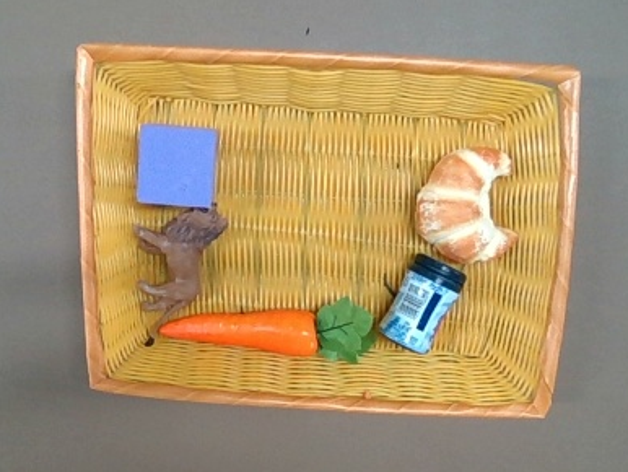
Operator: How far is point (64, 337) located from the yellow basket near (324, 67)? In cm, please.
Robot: I get 33.6 centimeters.
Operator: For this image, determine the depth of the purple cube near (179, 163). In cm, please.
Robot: 49.1 centimeters, roughly.
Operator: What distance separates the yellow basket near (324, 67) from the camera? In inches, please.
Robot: Estimated at 19.4 inches.
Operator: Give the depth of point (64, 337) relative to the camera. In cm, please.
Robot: The depth is 56.6 centimeters.
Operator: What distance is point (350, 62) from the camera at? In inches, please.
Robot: Roughly 19.3 inches.
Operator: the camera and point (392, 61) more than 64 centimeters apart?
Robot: Nope.
